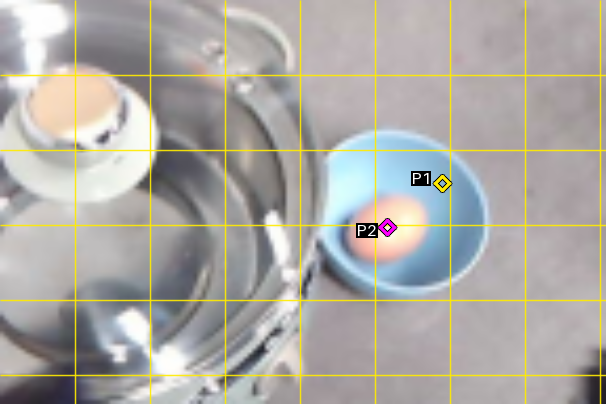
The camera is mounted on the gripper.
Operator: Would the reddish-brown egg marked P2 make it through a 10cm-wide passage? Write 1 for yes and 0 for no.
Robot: 1
